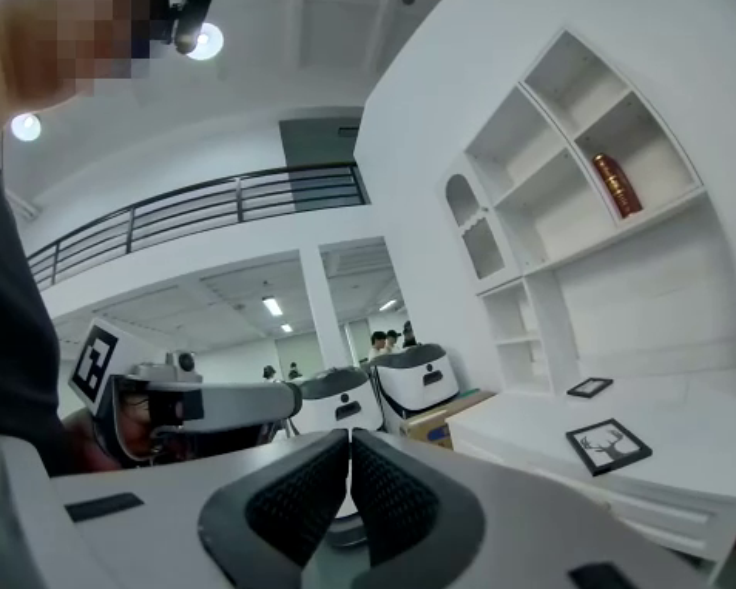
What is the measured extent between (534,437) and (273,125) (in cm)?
485.9

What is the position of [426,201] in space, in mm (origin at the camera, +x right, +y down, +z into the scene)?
(472, -749, 1798)

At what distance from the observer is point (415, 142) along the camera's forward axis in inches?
67.54

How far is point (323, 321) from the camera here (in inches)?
90.51

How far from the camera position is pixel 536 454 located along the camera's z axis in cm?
48.0

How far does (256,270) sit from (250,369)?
3.256 meters

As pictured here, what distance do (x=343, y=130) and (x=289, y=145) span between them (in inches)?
41.25

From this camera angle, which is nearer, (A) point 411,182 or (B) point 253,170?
(A) point 411,182

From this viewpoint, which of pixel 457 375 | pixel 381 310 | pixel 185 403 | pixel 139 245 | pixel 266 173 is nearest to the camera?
pixel 185 403

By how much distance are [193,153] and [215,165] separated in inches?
21.36

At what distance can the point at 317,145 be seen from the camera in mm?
3666

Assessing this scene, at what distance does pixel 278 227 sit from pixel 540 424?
2696 mm

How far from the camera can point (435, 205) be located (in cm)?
170.3

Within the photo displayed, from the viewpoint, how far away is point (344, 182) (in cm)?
317.1

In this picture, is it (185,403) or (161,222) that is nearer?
(185,403)

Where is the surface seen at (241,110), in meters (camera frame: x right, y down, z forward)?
(-1.973, -3.036, 2.950)

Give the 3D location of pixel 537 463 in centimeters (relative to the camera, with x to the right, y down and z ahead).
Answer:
(47.4, 44.8, 46.8)

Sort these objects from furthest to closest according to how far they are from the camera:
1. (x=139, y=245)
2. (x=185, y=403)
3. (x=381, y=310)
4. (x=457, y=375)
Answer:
1. (x=381, y=310)
2. (x=139, y=245)
3. (x=457, y=375)
4. (x=185, y=403)

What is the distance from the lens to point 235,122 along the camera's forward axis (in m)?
3.063

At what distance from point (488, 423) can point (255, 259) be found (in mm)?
2462

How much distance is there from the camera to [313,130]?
12.272 feet

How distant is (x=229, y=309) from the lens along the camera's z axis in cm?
379.6

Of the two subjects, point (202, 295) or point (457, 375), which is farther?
point (202, 295)
